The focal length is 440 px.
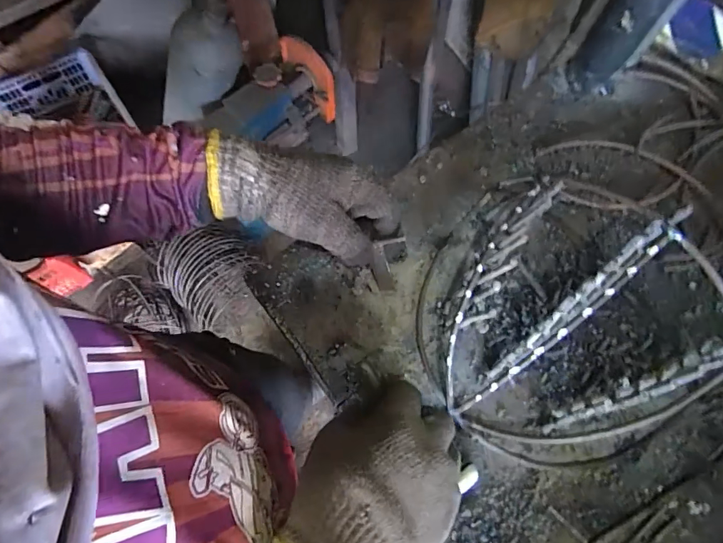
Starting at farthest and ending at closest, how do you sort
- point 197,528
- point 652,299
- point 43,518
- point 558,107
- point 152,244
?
point 152,244 > point 558,107 > point 652,299 > point 197,528 > point 43,518

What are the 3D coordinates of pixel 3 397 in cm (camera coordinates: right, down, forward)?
(-13.0, 4.6, 15.9)

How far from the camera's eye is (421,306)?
0.39m

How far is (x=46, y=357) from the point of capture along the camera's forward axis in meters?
0.18

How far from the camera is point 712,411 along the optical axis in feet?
1.19

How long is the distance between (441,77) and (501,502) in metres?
1.36

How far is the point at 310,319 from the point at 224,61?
80.6 centimetres

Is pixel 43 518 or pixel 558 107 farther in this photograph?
pixel 558 107

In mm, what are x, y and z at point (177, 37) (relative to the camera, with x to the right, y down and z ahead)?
(-394, -501, 938)

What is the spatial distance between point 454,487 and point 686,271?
0.988 ft

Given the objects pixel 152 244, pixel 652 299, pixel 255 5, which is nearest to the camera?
pixel 652 299

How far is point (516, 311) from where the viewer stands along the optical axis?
39.5cm

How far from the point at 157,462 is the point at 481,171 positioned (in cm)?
37.1

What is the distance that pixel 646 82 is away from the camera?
486 mm

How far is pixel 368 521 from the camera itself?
256 millimetres

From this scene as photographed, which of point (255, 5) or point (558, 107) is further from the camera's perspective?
point (255, 5)

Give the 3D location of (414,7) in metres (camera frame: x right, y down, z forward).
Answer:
(0.119, -0.589, 0.977)

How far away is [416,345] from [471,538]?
0.15 meters

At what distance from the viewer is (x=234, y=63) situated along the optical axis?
97.3 centimetres

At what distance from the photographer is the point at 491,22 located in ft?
3.25

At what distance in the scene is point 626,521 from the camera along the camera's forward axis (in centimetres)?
33.3

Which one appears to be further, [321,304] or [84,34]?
[84,34]

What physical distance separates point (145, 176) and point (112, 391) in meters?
0.16
